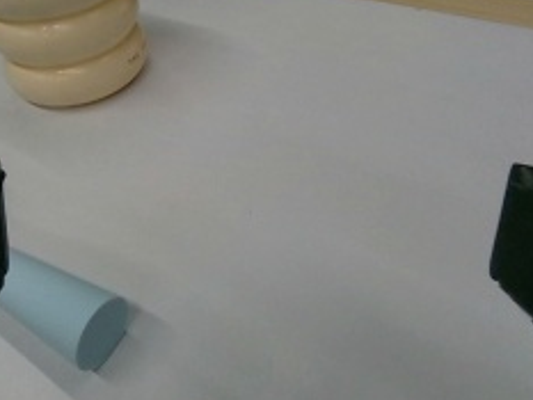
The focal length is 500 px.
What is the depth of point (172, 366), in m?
0.196
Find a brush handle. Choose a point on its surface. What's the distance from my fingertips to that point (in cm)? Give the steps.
Where the fingertips would meet: at (237, 166), depth: about 11.2 cm
Brush handle: at (72, 314), depth: about 19.1 cm
Ahead = object depth - fingertip depth = 19.1 - 11.2 = 7.9 cm
Right of the fingertips: about -5.7 cm
Down from the fingertips: about 6.2 cm
Straight-line distance = sqrt(ahead^2 + right^2 + down^2) = sqrt(7.9^2 + (-5.7)^2 + 6.2^2) = 11.5 cm
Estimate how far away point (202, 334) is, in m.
0.204
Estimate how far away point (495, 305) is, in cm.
19.7
